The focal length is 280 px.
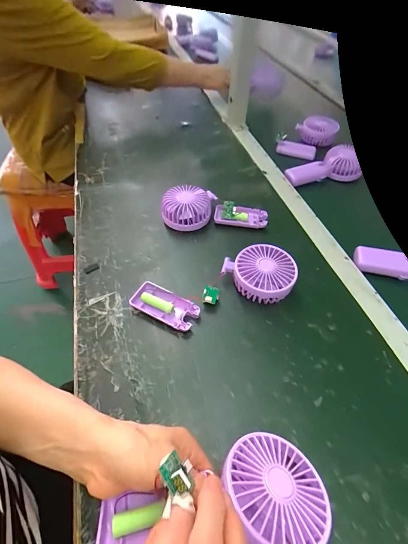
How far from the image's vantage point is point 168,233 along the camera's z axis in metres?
0.495

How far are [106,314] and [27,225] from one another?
837 mm

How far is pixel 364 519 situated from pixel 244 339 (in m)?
0.203

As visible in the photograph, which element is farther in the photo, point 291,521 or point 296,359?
point 296,359

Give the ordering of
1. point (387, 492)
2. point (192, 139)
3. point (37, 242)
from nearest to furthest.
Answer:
point (387, 492) → point (192, 139) → point (37, 242)

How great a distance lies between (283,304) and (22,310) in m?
1.161

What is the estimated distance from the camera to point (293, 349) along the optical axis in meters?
0.361

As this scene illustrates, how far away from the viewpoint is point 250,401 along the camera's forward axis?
12.63 inches

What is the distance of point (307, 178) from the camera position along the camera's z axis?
61.8 centimetres

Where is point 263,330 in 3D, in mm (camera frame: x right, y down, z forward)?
(81, 79, 380)

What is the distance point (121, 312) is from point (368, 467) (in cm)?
33.5

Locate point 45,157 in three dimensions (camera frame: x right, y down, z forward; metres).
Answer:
(-0.459, -0.331, 0.807)

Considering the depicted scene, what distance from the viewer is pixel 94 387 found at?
328mm

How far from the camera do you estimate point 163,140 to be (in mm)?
670

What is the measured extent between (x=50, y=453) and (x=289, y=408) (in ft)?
0.794

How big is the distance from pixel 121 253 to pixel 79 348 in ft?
0.540

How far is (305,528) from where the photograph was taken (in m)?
0.205

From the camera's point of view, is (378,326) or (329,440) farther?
(378,326)

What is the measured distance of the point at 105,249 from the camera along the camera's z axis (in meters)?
0.462

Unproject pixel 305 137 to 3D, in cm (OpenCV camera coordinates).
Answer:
(26.2, -34.8, 72.0)

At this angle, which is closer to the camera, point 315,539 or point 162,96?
point 315,539

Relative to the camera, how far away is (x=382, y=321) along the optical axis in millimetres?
390

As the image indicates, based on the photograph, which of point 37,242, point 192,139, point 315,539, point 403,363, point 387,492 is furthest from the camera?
point 37,242
